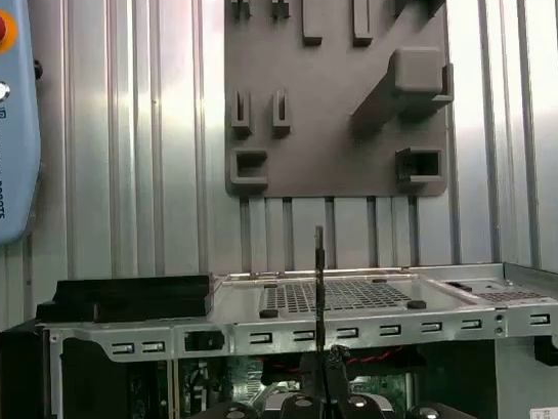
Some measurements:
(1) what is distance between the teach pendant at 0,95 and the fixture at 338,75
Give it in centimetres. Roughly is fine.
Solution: Roughly 28 centimetres.
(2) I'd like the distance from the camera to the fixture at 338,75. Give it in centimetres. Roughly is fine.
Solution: Its depth is about 37 centimetres.
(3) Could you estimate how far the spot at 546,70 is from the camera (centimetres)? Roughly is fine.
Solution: 38 centimetres, roughly.
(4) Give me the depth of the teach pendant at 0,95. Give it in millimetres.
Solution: 332 millimetres.
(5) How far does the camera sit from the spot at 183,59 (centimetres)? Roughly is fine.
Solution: Approximately 38 centimetres.
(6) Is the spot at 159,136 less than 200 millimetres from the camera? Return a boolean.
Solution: False
